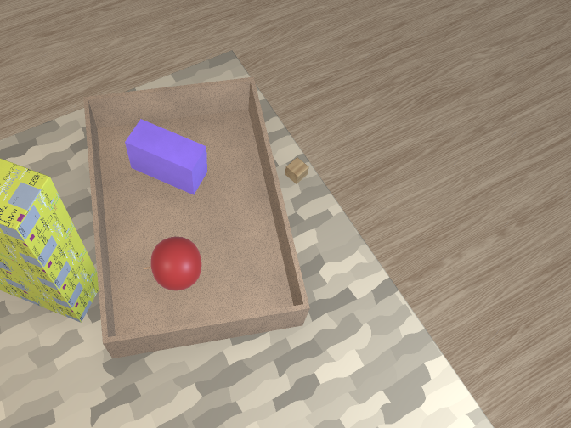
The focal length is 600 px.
Relative to the camera, the block at (296,170) sits at a depth of 91 centimeters.
The camera is separated from the spot at pixel (171,159) by 84 centimeters.
Between the spot at pixel (392,162) and the spot at pixel (203,179), the lens is nearest to the spot at pixel (203,179).
The spot at pixel (170,177) is at a depth of 88 centimeters.
Comparing the spot at pixel (436,365) and the spot at pixel (14,65), the smaller distance from the camera belongs to the spot at pixel (436,365).
The spot at pixel (234,328) is at a depth of 77 centimeters.
Between the spot at pixel (392,162) and the spot at pixel (170,177), the distance is 105 centimeters.
